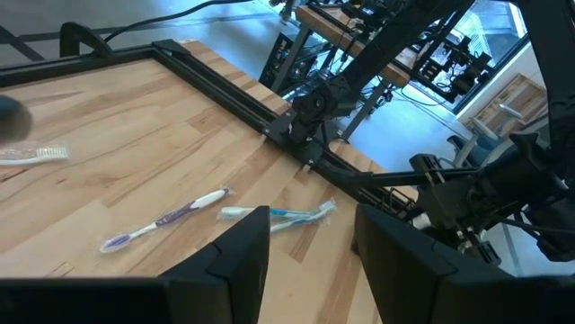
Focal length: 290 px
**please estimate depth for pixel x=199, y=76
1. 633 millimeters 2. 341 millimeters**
1

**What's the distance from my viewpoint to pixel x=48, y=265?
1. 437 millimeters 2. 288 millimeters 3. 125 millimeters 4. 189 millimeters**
2

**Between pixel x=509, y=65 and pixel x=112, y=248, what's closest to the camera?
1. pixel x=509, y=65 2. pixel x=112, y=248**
2

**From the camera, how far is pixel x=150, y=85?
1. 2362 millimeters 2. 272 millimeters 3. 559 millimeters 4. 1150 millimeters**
3

